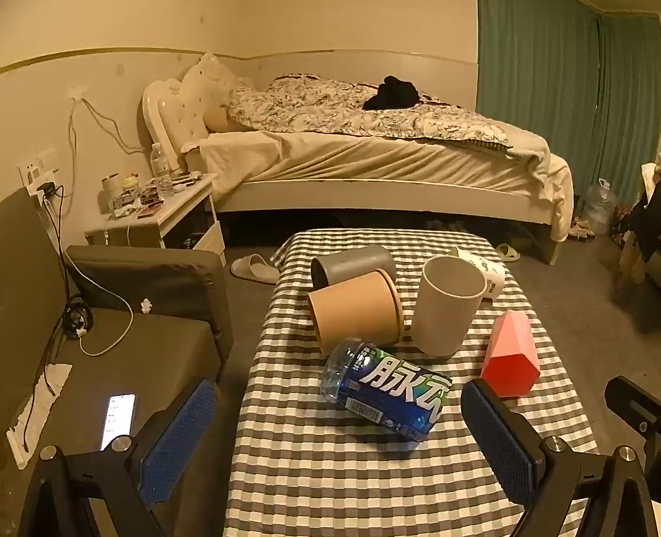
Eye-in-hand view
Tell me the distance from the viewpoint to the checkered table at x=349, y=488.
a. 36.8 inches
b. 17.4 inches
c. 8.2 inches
c
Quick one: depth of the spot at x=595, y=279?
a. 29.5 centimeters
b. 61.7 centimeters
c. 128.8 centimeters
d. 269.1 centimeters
c
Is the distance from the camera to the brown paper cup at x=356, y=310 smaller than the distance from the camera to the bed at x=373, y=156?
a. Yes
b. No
a
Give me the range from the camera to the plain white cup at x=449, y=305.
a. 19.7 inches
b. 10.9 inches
b
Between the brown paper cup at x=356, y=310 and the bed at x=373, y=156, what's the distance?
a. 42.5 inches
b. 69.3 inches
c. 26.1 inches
a
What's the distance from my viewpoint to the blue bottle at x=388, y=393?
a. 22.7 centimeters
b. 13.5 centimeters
a
